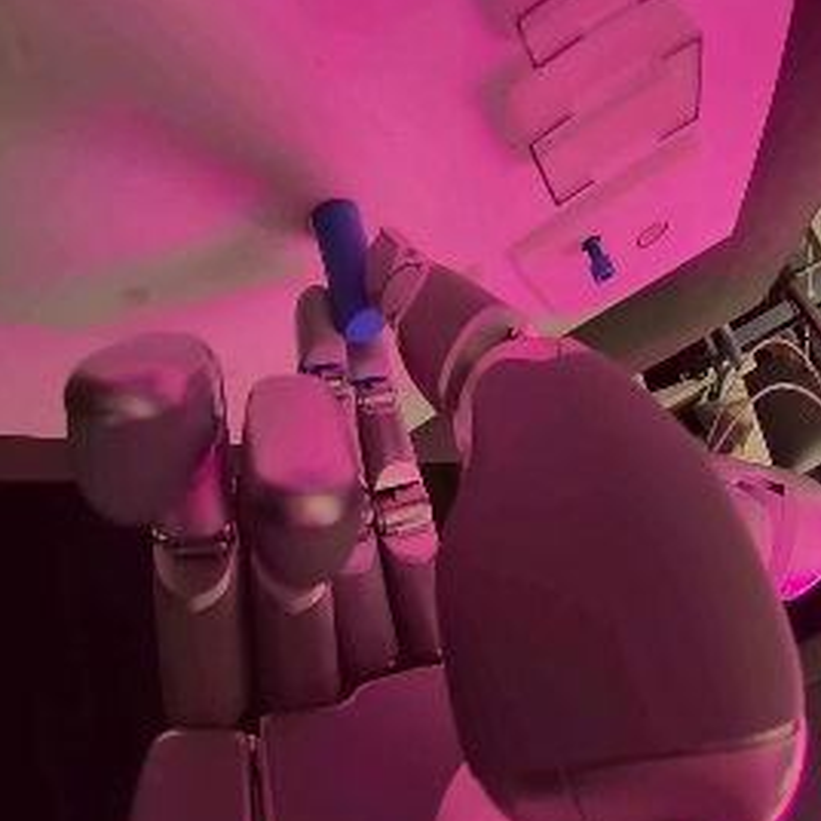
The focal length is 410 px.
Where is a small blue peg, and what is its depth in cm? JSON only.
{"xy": [344, 261], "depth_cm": 12.4}
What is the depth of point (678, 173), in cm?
19.4
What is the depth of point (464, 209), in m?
0.170
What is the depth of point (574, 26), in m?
0.095
